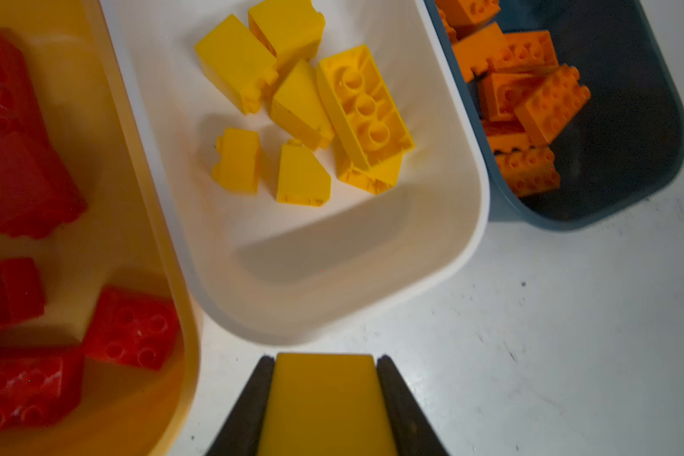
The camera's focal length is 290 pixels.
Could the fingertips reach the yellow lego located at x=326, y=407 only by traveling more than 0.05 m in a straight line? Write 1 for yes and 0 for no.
0

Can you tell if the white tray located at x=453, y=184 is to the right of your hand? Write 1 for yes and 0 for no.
1

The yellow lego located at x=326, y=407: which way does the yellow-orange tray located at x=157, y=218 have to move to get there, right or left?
Right.

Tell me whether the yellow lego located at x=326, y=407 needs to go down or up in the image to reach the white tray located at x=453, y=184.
Up.

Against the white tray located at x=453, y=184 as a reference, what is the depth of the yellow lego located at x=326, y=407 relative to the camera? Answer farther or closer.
Closer.

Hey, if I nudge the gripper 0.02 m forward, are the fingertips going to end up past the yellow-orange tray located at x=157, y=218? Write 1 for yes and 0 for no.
0

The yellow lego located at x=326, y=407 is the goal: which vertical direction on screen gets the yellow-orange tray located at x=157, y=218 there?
Down.

